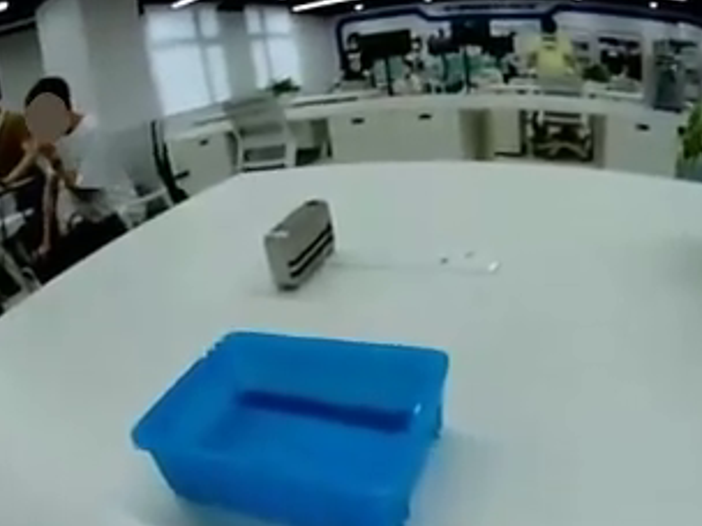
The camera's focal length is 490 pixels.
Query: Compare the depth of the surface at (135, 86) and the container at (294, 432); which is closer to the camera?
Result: The container at (294, 432)
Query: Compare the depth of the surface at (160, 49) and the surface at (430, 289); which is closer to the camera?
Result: The surface at (430, 289)
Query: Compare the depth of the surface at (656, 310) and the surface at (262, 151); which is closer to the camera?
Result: The surface at (656, 310)
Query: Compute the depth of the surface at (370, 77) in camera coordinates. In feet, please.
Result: Approx. 16.6ft
